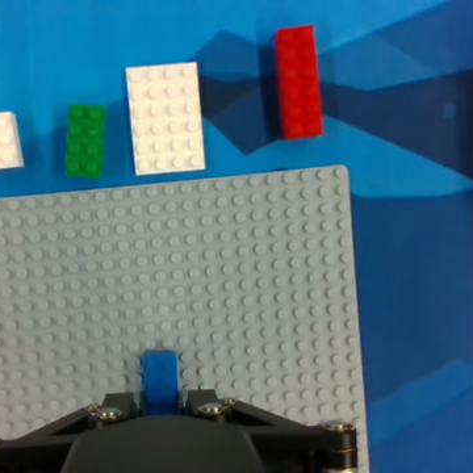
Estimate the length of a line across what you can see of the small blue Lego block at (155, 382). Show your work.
Real size ≈ 1.6 cm
Opposite edges: (142, 382), (178, 382)
Size in pixels = 178 - 142 = 36 px
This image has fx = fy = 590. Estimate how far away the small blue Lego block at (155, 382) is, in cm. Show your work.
Depth = focal length × real size / size in pixels = 590 × 1.6 / 36 = 26.2 cm
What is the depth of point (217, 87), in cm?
27.4
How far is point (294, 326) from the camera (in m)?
0.284
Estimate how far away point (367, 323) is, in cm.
28.6
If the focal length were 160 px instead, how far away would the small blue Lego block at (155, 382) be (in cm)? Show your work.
Depth = focal length × real size / size in pixels = 160 × 1.6 / 36 = 7.1 cm
